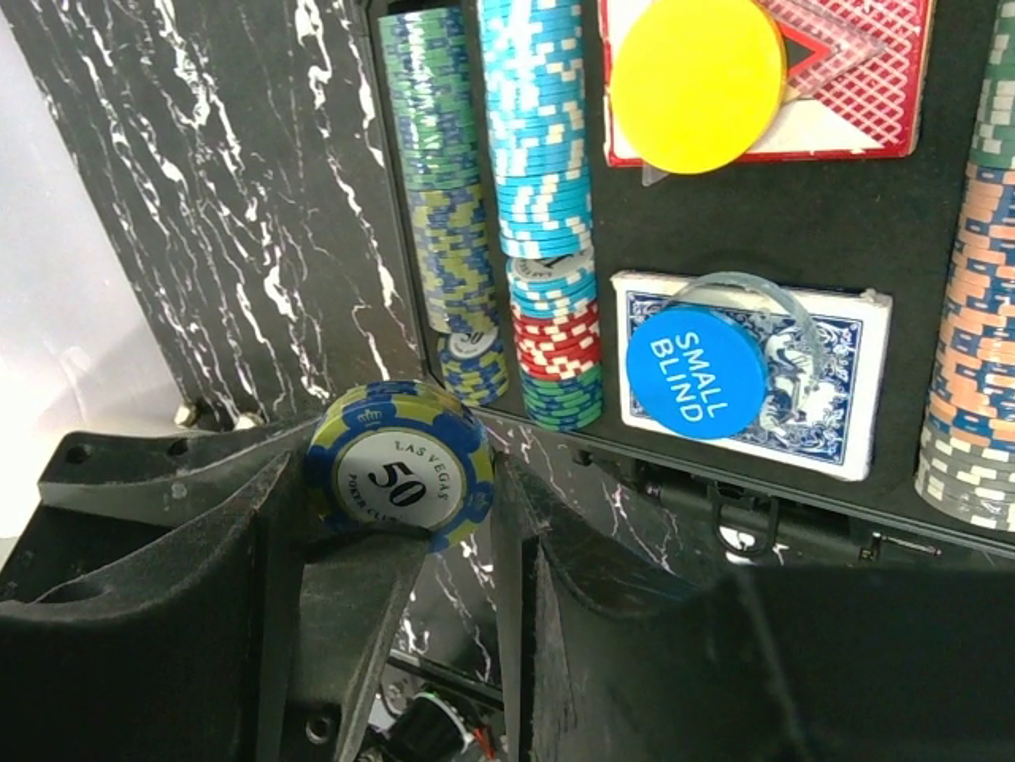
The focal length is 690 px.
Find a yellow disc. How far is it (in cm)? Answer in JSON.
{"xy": [700, 62], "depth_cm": 19.1}
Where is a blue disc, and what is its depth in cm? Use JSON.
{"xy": [695, 356], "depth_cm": 23.4}
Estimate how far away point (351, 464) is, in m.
0.142
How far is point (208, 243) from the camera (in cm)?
56.2
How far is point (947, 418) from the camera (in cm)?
20.0
